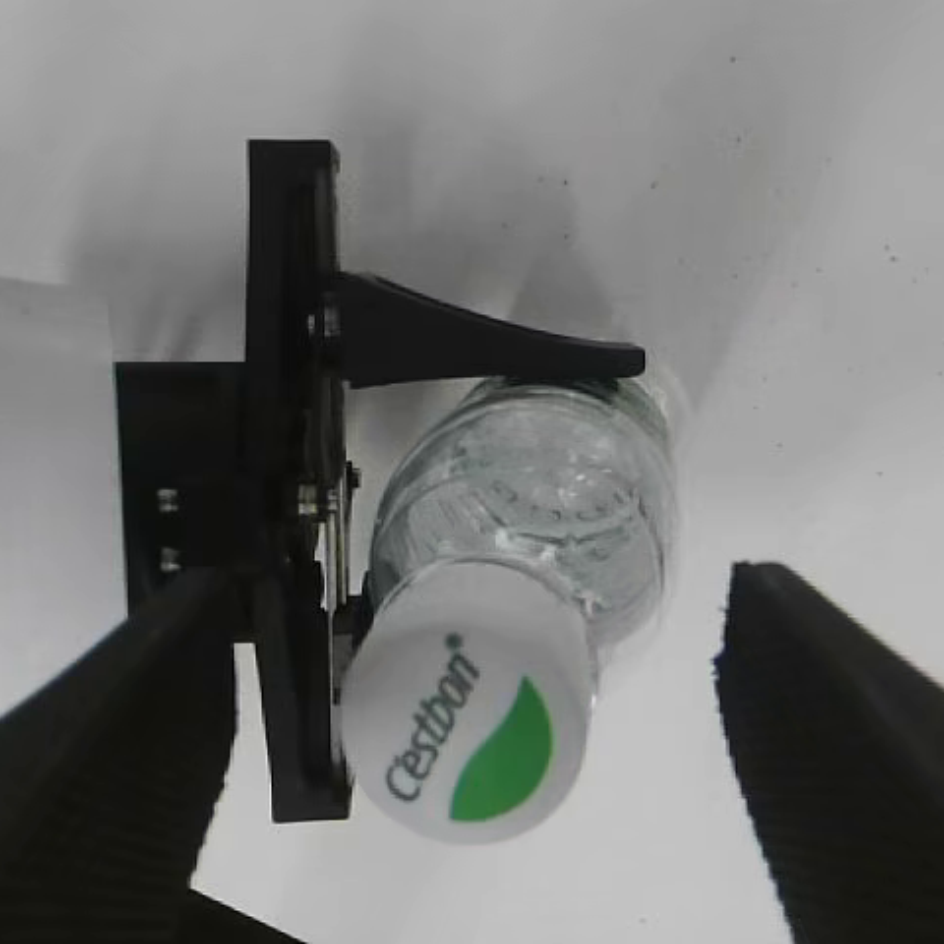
Query: In the wrist-mounted camera's picture, how far above or below the tool's aim does the cap located at (471, 730) appear?
Result: 0.8 cm down
Query: From the camera, how far is the bottle located at (535, 490)?
Result: 17.2 cm
Query: Should you shift left or right to be lined up with the bottle located at (535, 490)?
Result: right
